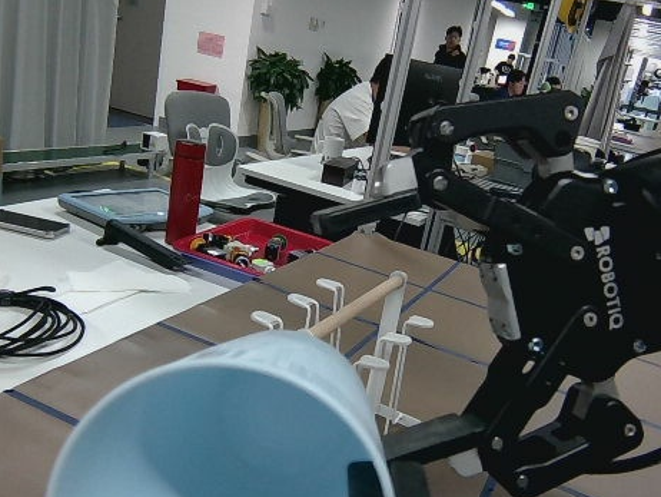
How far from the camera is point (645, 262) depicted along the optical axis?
0.781ft

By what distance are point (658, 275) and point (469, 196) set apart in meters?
0.074

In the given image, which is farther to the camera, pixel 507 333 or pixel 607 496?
pixel 607 496

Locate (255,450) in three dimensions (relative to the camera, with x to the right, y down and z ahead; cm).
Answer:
(-2.4, 6.6, 21.5)

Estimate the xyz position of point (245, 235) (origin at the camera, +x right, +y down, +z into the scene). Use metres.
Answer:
(-0.193, -0.029, 1.509)

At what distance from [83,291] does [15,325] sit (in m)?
0.166

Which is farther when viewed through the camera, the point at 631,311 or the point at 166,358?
the point at 166,358

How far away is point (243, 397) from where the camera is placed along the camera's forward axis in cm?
21.4

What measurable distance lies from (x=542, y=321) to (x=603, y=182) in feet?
0.188

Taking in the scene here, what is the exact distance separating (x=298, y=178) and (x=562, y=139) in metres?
1.933

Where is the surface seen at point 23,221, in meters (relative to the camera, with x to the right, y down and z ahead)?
(-0.621, -0.055, 1.357)

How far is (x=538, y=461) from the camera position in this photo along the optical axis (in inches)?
9.94

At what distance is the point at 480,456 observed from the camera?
0.252m

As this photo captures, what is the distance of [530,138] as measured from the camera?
0.257m

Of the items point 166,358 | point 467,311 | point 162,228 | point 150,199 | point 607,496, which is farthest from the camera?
point 150,199

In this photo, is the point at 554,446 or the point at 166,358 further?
the point at 166,358

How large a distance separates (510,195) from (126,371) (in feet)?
1.965

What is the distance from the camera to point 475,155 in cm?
27.0

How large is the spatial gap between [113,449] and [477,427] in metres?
0.138

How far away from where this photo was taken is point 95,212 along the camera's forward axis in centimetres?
142.5

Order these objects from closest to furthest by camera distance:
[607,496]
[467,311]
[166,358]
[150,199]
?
1. [607,496]
2. [166,358]
3. [467,311]
4. [150,199]

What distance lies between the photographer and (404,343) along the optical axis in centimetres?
62.4

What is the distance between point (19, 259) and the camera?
1.186m
